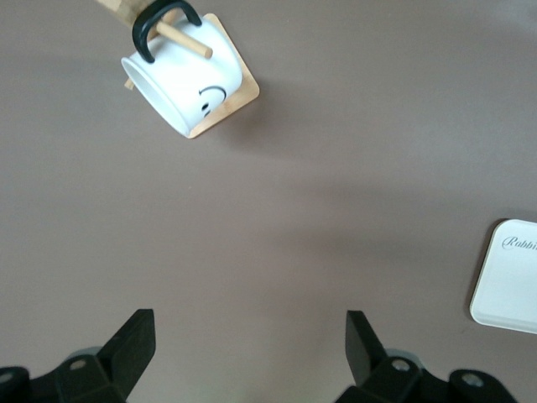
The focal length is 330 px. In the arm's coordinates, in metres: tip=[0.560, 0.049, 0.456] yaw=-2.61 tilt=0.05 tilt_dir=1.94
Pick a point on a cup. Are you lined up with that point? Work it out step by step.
Cup: pixel (183, 84)
Going straight down, the gripper lands at: (268, 203)
Gap right in the picture ≈ -0.071 m
Gap up in the picture ≈ 0.155 m
Picture right, in the arm's axes = (cos(yaw), sin(yaw)) = (cos(-2.61), sin(-2.61)) = (-0.862, -0.507)
Picture up, in the arm's axes = (-sin(yaw), cos(yaw)) = (0.507, -0.862)
Move = gap right × picture right + gap up × picture up = -0.071 × (-0.862, -0.507) + 0.155 × (0.507, -0.862) = (0.140, -0.098) m
Target = tip + move = (0.560, 0.049) + (0.140, -0.098) = (0.700, -0.049) m
Length of the move = √(0.140² + (-0.098)²) = 0.171 m
Lined up (within 0.02 m)? 0.171 ≥ 0.02, so no
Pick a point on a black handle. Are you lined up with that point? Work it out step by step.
Black handle: pixel (148, 16)
Going straight down, the gripper lands at: (268, 203)
Gap right in the picture ≈ -0.092 m
Gap up in the picture ≈ 0.206 m
Picture right, in the arm's axes = (cos(yaw), sin(yaw)) = (cos(-2.61), sin(-2.61)) = (-0.862, -0.507)
Picture up, in the arm's axes = (-sin(yaw), cos(yaw)) = (0.507, -0.862)
Move = gap right × picture right + gap up × picture up = -0.092 × (-0.862, -0.507) + 0.206 × (0.507, -0.862) = (0.184, -0.131) m
Target = tip + move = (0.560, 0.049) + (0.184, -0.131) = (0.744, -0.082) m
Length of the move = √(0.184² + (-0.131)²) = 0.226 m
Lined up (within 0.02 m)? 0.226 ≥ 0.02, so no
